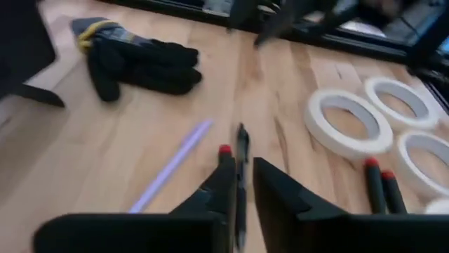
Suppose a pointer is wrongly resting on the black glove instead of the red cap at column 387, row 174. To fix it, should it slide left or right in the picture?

Right.

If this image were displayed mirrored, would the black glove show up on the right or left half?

Right.

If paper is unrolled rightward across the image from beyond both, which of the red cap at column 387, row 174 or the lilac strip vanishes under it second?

The red cap.

